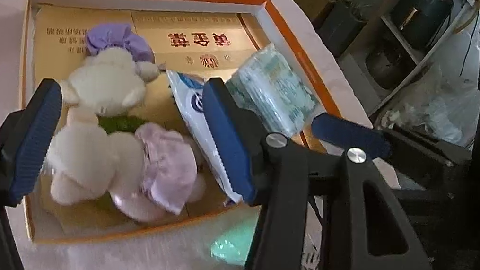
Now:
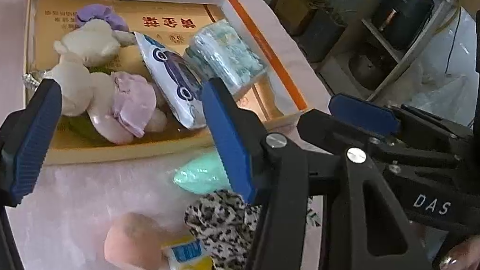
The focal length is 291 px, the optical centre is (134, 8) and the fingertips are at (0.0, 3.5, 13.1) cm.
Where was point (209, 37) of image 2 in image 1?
[257, 71]
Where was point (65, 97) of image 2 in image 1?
[77, 180]
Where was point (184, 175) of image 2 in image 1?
[223, 244]
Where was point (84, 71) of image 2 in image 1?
[101, 134]
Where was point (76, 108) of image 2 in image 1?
[93, 193]
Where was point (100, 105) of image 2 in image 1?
[124, 183]
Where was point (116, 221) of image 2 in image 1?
out of view
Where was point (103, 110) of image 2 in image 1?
[129, 188]
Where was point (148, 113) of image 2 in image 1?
[187, 190]
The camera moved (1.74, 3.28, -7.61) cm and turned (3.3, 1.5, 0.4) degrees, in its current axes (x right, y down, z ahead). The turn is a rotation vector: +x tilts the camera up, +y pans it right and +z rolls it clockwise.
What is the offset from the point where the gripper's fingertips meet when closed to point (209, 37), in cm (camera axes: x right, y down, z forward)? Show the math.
Match in image 1: (257, 71)
Lens distortion: too large to triangulate
Depth by eye ~ 29.2 cm
Right of the camera ~ 7.7 cm
Down from the camera ~ 3.0 cm
Offset = (right, down, depth) - fingertips = (7.7, 3.0, 29.2) - (0.0, 3.5, 13.1) = (7.7, -0.5, 16.1) cm
Between the fingers? no
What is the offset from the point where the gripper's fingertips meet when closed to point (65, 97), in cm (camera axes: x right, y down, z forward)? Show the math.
Match in image 1: (77, 180)
Lens distortion: too large to triangulate
Depth by eye ~ 19.9 cm
Right of the camera ~ -5.0 cm
Down from the camera ~ 6.4 cm
Offset = (right, down, depth) - fingertips = (-5.0, 6.4, 19.9) - (0.0, 3.5, 13.1) = (-5.0, 2.9, 6.8) cm
Between the fingers? no
